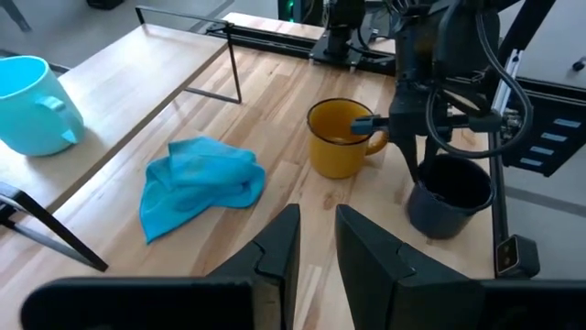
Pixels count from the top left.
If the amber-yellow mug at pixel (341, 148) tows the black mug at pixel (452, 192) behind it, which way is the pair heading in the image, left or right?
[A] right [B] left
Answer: B
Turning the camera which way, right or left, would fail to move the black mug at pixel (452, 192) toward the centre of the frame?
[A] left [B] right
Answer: A
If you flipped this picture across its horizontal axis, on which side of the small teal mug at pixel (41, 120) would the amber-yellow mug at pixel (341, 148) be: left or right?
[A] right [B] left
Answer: A
